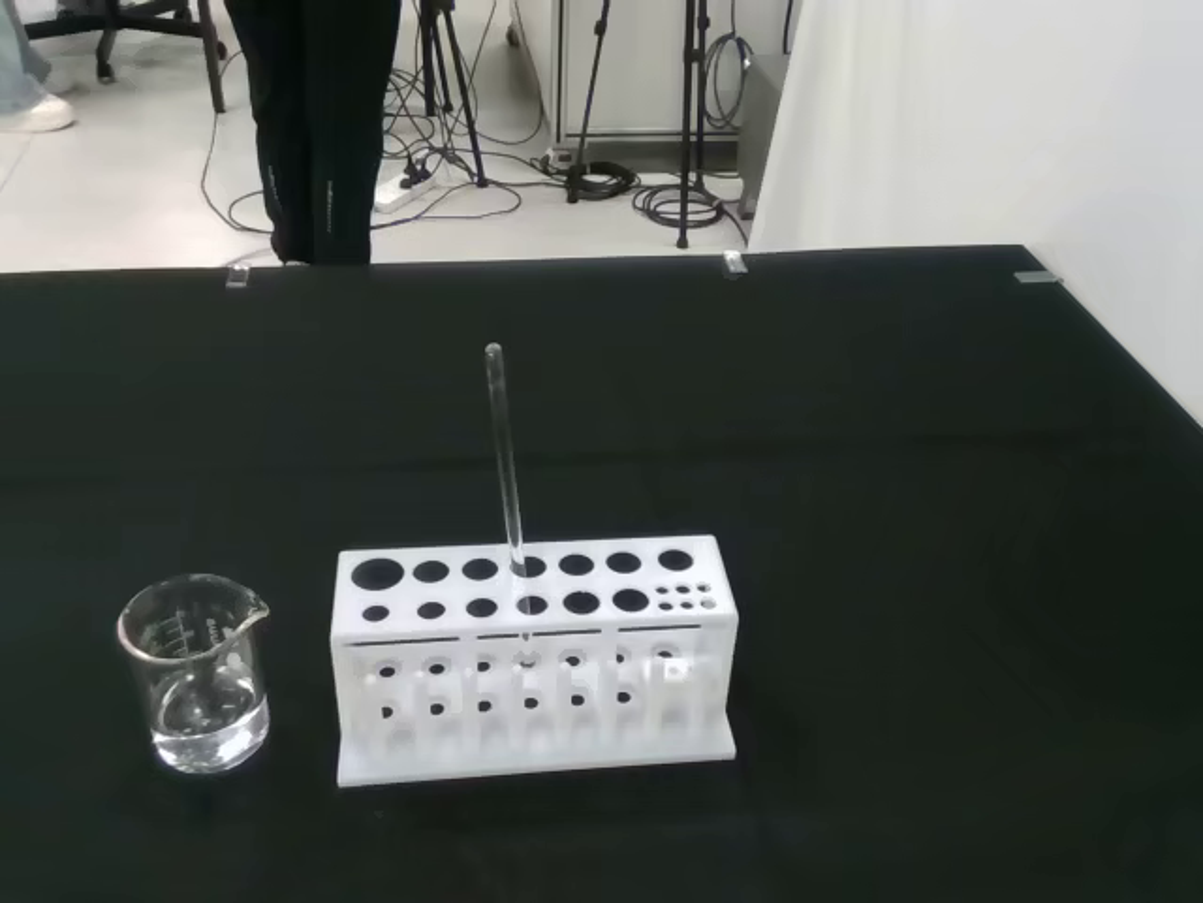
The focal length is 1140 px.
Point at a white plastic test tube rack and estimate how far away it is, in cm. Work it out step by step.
Location: (532, 653)
Edges: (334, 669), (732, 648)
Apparent size = √((732 - 334)² + (669 - 648)²) = 399 px
Actual size ≈ 22.5 cm
Depth = focal length × actual size / apparent size = 1140 × 22.5 / 399 = 64.3 cm
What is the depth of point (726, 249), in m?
2.853
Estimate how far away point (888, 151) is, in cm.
165.0
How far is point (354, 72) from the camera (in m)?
2.158
